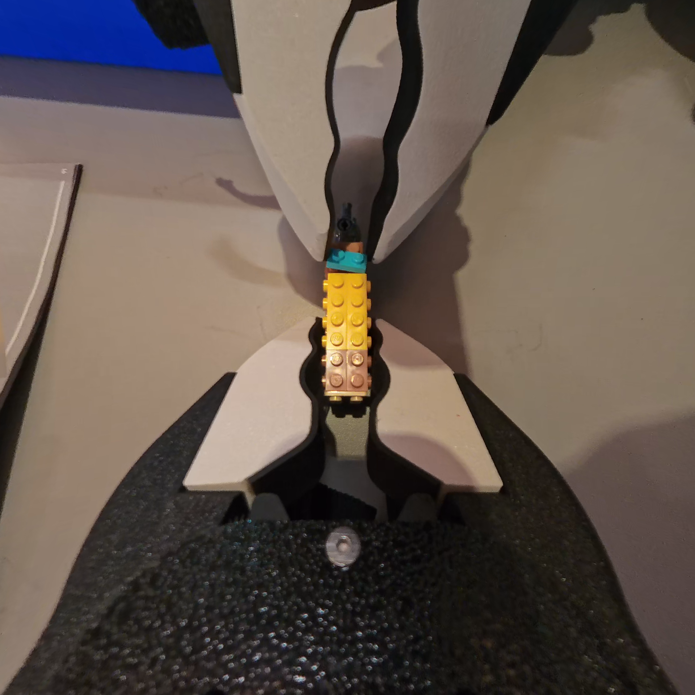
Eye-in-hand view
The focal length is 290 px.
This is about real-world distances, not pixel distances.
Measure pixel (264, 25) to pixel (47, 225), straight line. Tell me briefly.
~6.8 inches

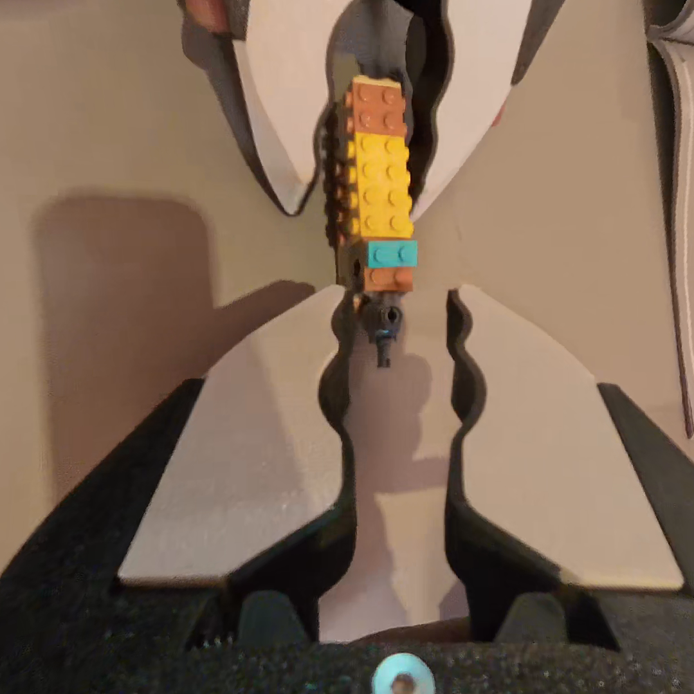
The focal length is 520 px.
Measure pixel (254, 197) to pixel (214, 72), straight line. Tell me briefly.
~1.7 inches

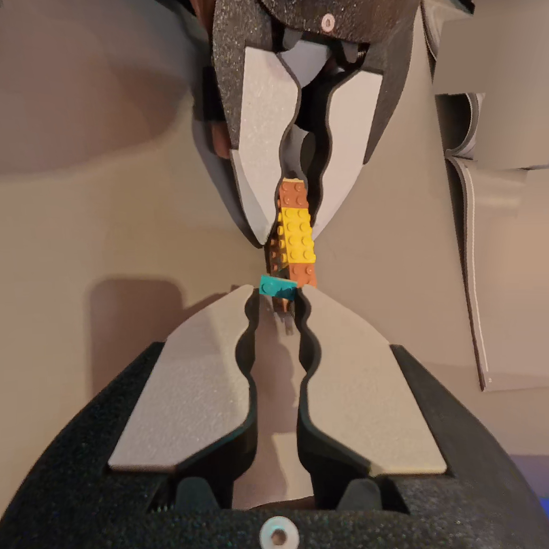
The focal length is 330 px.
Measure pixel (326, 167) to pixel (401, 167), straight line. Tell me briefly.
~4.5 inches

